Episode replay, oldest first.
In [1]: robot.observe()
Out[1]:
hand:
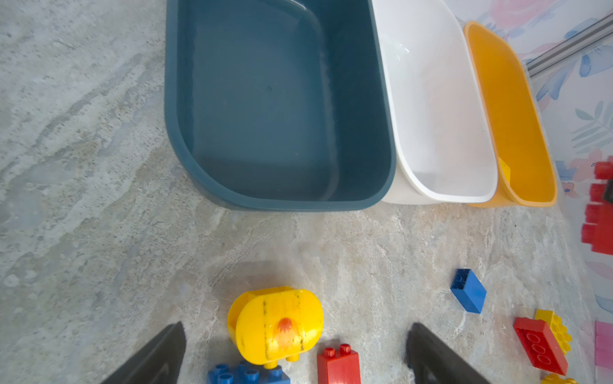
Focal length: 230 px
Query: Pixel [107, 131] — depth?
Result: I'd say 16 cm.
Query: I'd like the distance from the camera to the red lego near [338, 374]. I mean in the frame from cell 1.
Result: Looks like 18 cm.
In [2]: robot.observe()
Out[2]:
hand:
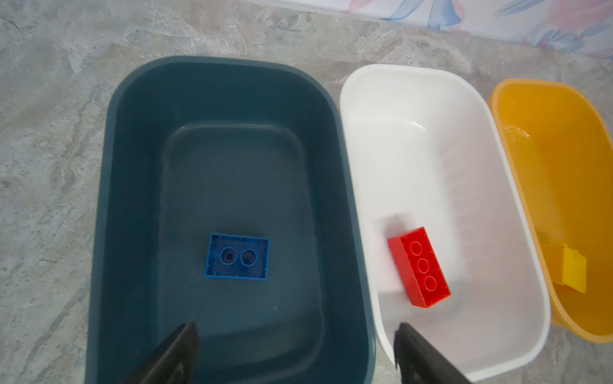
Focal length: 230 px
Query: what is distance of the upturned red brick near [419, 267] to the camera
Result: Approximately 23 cm.
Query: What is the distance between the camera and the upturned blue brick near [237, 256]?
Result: Looks like 19 cm.
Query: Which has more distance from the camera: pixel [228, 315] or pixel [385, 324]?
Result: It would be pixel [385, 324].
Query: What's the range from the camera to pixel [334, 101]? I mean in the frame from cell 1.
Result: Roughly 25 cm from the viewpoint.
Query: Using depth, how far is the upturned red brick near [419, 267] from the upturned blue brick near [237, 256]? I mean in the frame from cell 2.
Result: About 17 cm.
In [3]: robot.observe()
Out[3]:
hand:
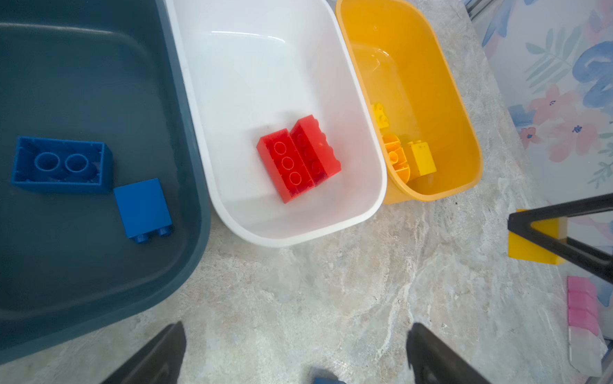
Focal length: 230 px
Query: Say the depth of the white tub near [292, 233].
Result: The camera is 18 cm from the white tub near [292, 233].
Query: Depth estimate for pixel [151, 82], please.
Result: It's roughly 22 cm from the lens.
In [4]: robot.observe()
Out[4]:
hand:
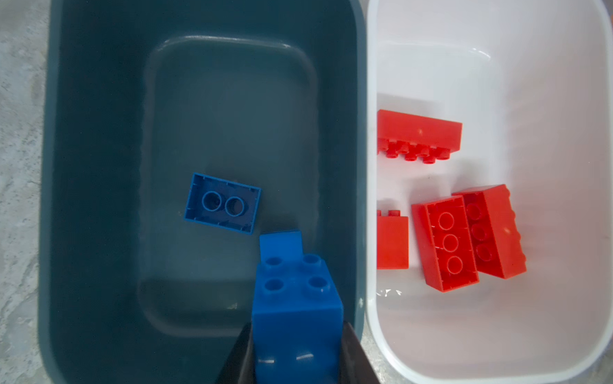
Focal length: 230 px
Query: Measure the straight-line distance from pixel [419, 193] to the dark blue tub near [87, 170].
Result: Approximately 24 cm.
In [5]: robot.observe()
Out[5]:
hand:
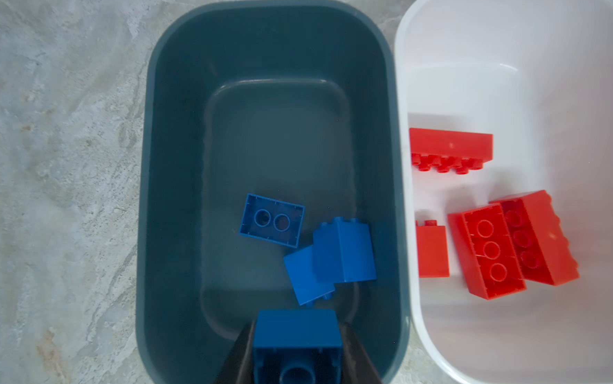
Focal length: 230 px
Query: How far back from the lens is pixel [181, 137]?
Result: Roughly 18 cm from the viewpoint.
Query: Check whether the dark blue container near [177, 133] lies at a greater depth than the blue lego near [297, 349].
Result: yes
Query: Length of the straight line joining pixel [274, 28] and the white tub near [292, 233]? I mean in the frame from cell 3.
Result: Roughly 24 cm.
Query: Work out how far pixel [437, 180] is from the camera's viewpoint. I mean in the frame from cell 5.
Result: I'd estimate 22 cm.
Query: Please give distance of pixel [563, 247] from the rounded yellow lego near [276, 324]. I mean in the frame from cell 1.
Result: Roughly 63 cm.
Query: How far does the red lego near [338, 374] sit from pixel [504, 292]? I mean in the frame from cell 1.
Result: roughly 31 cm
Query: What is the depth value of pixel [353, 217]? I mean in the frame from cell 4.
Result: Approximately 13 cm.
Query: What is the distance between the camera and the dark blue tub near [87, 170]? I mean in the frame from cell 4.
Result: The camera is 13 cm from the dark blue tub near [87, 170].
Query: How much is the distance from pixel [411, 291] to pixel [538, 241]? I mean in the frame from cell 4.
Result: 10 cm or so.
